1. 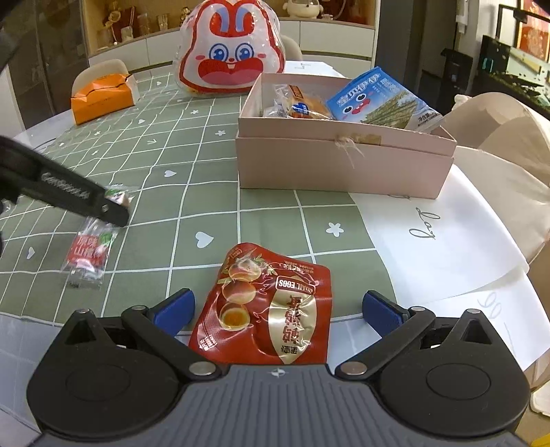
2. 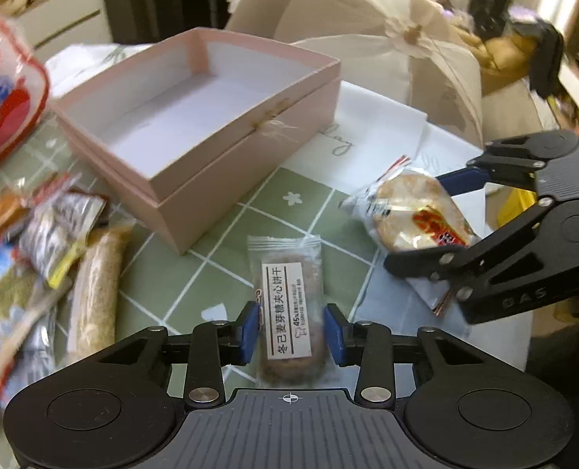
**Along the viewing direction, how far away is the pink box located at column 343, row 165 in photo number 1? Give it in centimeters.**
~20.8 cm

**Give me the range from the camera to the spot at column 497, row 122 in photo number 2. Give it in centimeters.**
~123.3 cm

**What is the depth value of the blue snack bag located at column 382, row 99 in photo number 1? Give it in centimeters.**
~22.4 cm

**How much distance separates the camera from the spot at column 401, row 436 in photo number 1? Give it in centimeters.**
~3.2 cm

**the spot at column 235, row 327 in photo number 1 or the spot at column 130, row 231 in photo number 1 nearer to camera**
The spot at column 235, row 327 in photo number 1

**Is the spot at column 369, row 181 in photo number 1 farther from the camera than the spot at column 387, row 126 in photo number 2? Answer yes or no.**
No

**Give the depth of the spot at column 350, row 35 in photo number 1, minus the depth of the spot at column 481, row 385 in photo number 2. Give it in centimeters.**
100.2 cm

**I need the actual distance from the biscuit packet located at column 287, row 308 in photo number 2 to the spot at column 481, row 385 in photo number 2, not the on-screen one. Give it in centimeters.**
~11.7 cm

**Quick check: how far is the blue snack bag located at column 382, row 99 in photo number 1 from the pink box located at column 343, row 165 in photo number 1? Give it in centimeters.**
~9.7 cm

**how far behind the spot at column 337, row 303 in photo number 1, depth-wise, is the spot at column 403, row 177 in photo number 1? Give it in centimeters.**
~6.2 cm

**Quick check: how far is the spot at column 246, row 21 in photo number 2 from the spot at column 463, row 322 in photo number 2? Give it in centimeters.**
~69.8 cm

